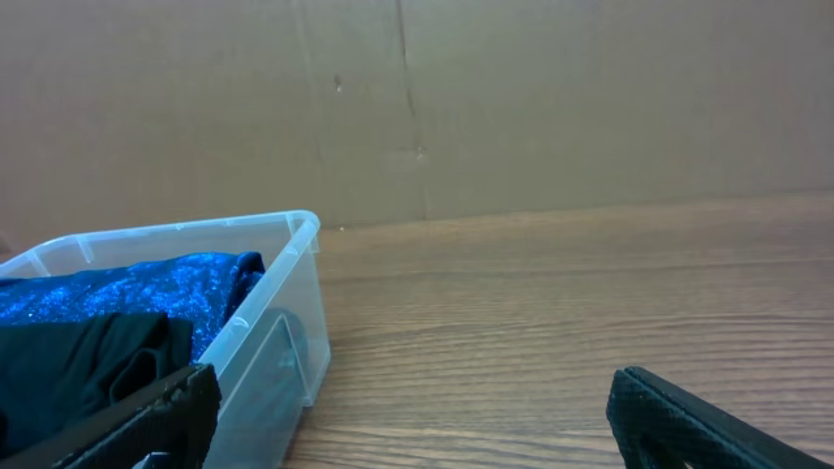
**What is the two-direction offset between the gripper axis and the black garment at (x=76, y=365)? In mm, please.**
left by 183 mm, then down by 88 mm

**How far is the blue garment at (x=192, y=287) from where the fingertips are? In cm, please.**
about 25.5 cm

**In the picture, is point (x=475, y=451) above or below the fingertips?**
below

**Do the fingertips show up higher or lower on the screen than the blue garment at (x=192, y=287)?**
lower

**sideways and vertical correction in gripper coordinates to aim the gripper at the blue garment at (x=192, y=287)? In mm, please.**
left by 157 mm, then down by 87 mm

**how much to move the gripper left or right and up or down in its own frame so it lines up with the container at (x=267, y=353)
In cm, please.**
left by 9.5 cm, then down by 11.3 cm

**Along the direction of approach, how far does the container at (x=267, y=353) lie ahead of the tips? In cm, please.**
about 14.3 cm

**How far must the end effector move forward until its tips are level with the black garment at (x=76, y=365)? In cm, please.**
about 10.3 cm

